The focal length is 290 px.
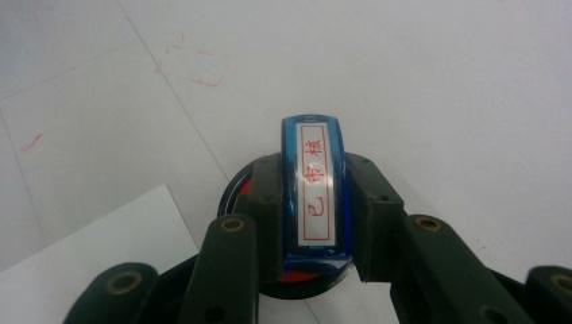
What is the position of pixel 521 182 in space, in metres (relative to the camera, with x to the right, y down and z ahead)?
(0.127, 0.012, 0.157)

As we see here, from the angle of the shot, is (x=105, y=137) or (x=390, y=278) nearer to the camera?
(x=390, y=278)

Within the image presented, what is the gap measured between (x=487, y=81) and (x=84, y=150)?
0.806 feet

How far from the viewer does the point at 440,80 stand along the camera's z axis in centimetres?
18.4

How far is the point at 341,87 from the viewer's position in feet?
0.59

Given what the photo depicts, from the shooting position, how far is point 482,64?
0.620ft

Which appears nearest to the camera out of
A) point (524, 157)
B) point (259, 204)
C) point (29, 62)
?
point (259, 204)

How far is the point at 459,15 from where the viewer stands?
8.11 inches

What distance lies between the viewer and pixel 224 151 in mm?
164

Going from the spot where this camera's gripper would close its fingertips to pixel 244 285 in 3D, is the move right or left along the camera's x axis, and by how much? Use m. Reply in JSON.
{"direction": "left", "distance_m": 0.016}

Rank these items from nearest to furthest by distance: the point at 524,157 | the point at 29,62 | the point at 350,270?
the point at 350,270
the point at 524,157
the point at 29,62

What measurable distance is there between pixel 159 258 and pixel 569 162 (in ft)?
0.74

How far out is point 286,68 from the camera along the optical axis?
0.19 metres

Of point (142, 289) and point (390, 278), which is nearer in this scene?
point (142, 289)

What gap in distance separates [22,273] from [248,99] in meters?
0.14

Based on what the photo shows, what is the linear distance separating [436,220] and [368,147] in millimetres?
96

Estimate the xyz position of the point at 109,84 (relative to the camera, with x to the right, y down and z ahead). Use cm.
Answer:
(-10.9, -4.8, 18.1)

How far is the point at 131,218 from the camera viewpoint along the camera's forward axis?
0.15m

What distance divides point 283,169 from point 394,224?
0.120ft

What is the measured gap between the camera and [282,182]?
91mm

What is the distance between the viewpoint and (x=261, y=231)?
0.253ft

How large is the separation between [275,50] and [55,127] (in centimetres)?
14.0

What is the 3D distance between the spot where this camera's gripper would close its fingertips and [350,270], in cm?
5.6

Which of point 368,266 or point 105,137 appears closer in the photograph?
point 368,266

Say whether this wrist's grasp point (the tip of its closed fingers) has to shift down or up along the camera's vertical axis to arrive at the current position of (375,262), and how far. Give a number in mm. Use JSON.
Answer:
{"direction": "down", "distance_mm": 20}

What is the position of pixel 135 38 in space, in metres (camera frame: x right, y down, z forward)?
(-0.101, -0.083, 0.196)

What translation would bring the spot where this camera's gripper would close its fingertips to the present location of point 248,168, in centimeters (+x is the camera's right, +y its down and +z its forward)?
(-2.7, -0.3, 3.3)
